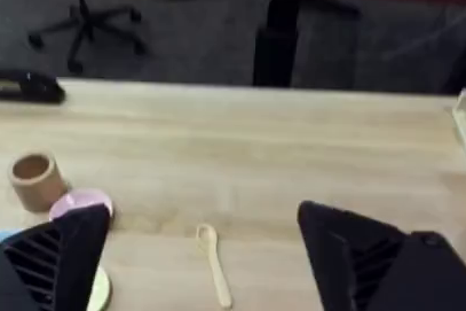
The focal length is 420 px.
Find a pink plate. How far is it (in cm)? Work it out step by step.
Position in the image: (79, 197)
Endpoints: (53, 205), (111, 200)
Span in the image = sqrt((111 - 53)^2 + (205 - 200)^2) = 58 px
True span ≈ 7.4 cm
Distance from the camera = focal length * true span / span in the image = 420 * 7.4 / 58 = 53.6 cm
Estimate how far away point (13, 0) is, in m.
2.835
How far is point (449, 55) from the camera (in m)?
2.324
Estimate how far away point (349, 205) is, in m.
0.545
